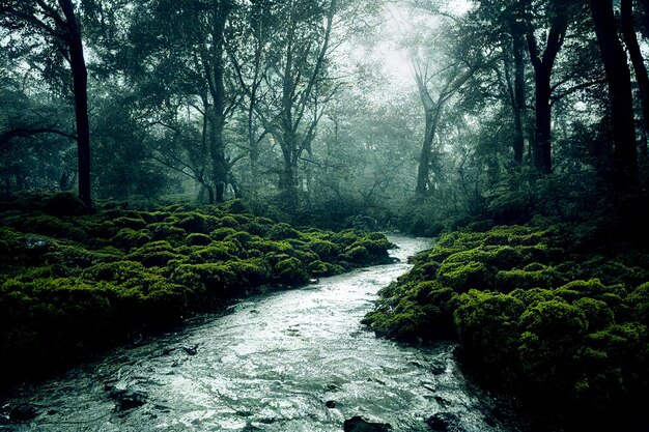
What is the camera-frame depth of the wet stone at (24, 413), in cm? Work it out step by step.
Opposite edges: (9, 413), (37, 413)
Actual span across the line of sight: about 34.0 cm
Span in pixels = 37 - 9 = 28 px
Focal length: about 380 px
Distance from the camera = focal length * actual span / span in pixels = 380 * 34.0 / 28 = 461.4 cm
